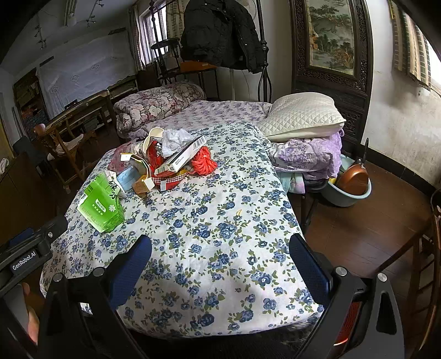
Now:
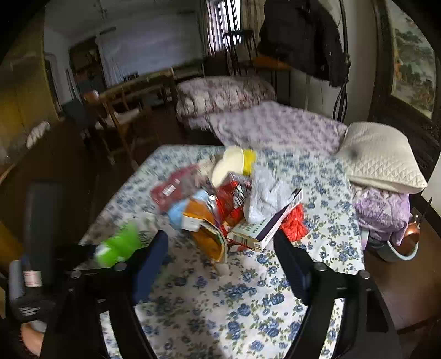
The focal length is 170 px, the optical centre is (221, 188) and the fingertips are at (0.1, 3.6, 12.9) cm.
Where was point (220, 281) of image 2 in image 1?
[158, 210]
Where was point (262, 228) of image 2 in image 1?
[173, 158]
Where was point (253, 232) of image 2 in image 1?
[168, 162]
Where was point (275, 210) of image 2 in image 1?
[178, 144]
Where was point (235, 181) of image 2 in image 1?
[155, 140]
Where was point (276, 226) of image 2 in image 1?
[183, 156]
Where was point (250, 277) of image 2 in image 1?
[179, 202]
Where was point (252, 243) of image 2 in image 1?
[167, 167]
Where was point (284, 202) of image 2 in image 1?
[182, 138]
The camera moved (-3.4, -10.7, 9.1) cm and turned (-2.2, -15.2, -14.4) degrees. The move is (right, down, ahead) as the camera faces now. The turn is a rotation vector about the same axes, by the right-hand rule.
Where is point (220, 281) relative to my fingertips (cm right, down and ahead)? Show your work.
In image 1: (158, 210)
Lens distortion: too large to triangulate
Estimated depth ≈ 18.8 cm
Right of the camera ≈ -0.1 cm
Down from the camera ≈ 11.6 cm
From the fingertips = (right, down, depth) - fingertips = (-0.1, 11.6, 18.8) - (0.1, 3.6, 12.9) = (-0.2, 8.0, 5.9) cm
Between the fingers? no
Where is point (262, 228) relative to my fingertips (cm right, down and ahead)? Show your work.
In image 1: (173, 158)
Lens distortion: small
Corrected for the turn = (173, 158) rotated by (2.2, 15.2, 14.4) degrees = (228, 147)
Disparity in y = 147 - 228 = -81 px
Pixels from centre = 147 - 188 = -41 px
Depth = (focal length * move down - pixels from centre * move ahead) / disparity = (170 * (-10.7) - (-41) * 9.1) / (-81) = (-1819 - (-373.1)) / (-81) = -1445.9 / (-81) = 17.9 cm
Right of the camera ≈ 4.5 cm
Down from the camera ≈ 4.4 cm
From the fingertips = (right, down, depth) - fingertips = (4.5, 4.4, 17.9) - (0.1, 3.6, 12.9) = (4.4, 0.8, 5.0) cm
Between the fingers? no
